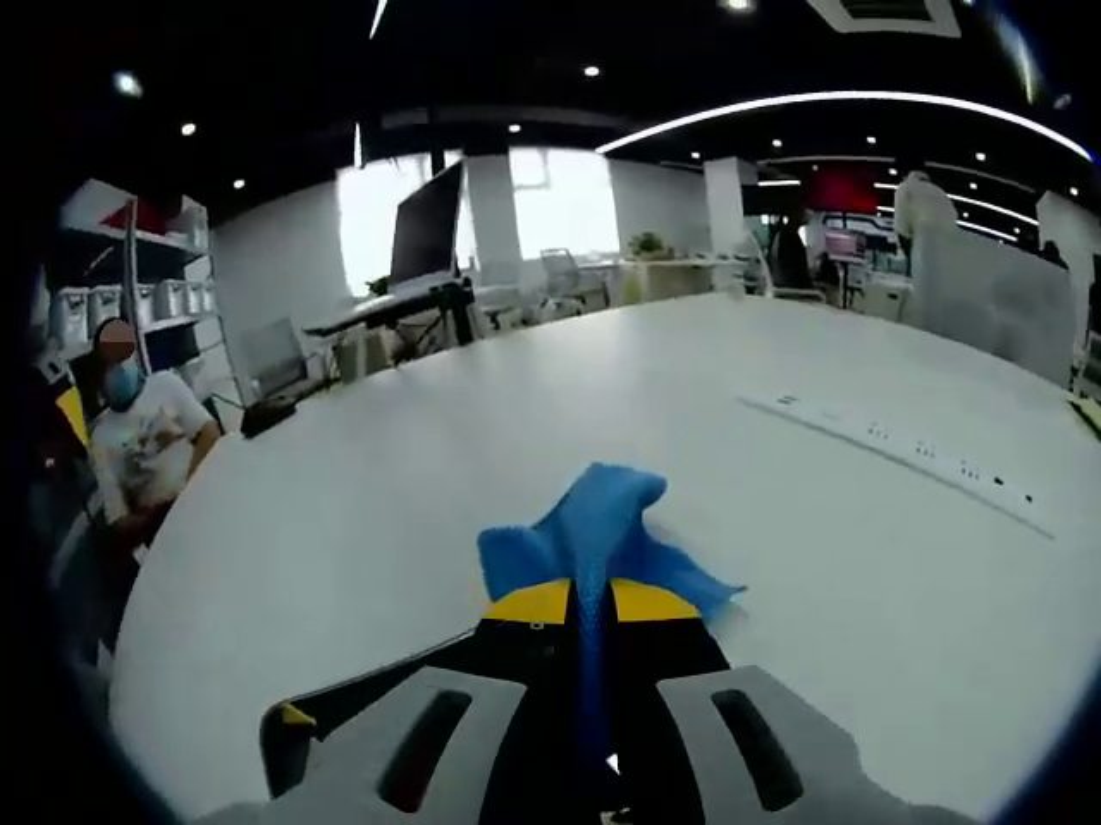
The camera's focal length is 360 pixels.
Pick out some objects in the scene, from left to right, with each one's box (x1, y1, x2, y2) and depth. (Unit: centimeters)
gray office chair: [243, 318, 320, 402]; 195.4 cm
black monitor: [389, 162, 463, 285]; 62.0 cm
gray office chair: [540, 249, 609, 308]; 372.5 cm
white desk: [624, 258, 736, 301]; 332.0 cm
green potted plant: [628, 232, 673, 261]; 368.0 cm

